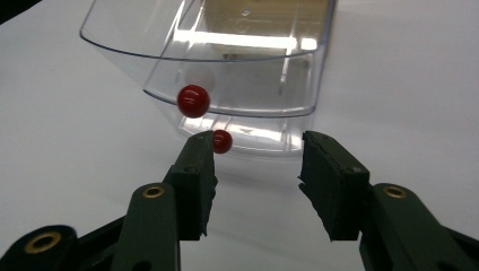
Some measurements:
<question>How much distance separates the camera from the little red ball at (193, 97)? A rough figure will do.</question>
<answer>approximately 12 cm</answer>
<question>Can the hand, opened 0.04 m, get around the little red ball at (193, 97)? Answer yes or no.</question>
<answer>yes</answer>
